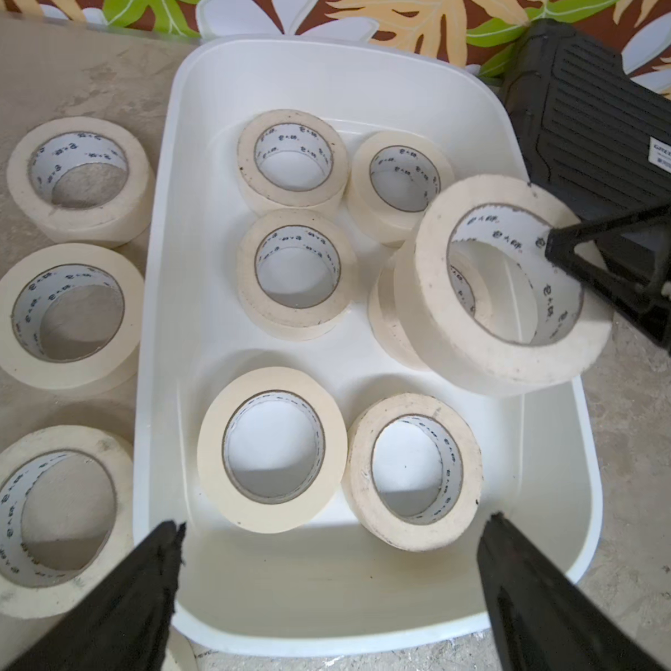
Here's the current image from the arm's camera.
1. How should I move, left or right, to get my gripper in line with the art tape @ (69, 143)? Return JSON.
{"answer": "left"}
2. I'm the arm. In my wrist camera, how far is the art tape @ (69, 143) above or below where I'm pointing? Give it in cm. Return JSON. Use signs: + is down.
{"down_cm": -7.5}
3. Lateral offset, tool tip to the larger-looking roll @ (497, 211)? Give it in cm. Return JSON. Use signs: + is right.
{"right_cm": 9.2}
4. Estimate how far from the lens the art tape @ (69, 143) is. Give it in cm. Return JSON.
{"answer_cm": 35.4}
